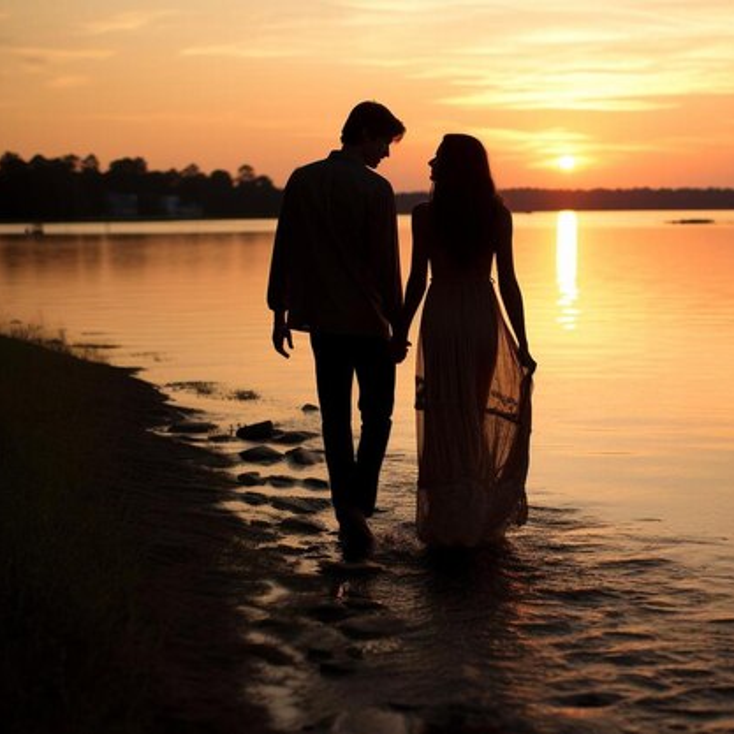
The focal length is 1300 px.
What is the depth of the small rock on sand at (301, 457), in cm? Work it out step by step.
Endpoints: (284, 453), (322, 460)
Actual size ~ 36.7 cm
Size in the image = sqrt((322 - 284)**2 + (460 - 453)**2) = 39 px
Distance = focal length * actual size / size in the image = 1300 * 36.7 / 39 = 1223.3 cm
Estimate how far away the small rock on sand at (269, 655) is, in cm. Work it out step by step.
Endpoints: (246, 643), (292, 663)
Actual size ~ 24.4 cm
Size in the image = sqrt((292 - 246)**2 + (663 - 643)**2) = 50 px
Distance = focal length * actual size / size in the image = 1300 * 24.4 / 50 = 634.4 cm
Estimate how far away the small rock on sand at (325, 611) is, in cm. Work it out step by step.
Endpoints: (306, 614), (349, 610)
Actual size ~ 23.3 cm
Size in the image = sqrt((349 - 306)**2 + (614 - 610)**2) = 43 px
Distance = focal length * actual size / size in the image = 1300 * 23.3 / 43 = 704.4 cm
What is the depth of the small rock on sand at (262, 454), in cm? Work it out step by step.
Endpoints: (237, 454), (282, 454)
Actual size ~ 41.7 cm
Size in the image = 282 - 237 = 45 px
Distance = focal length * actual size / size in the image = 1300 * 41.7 / 45 = 1204.7 cm
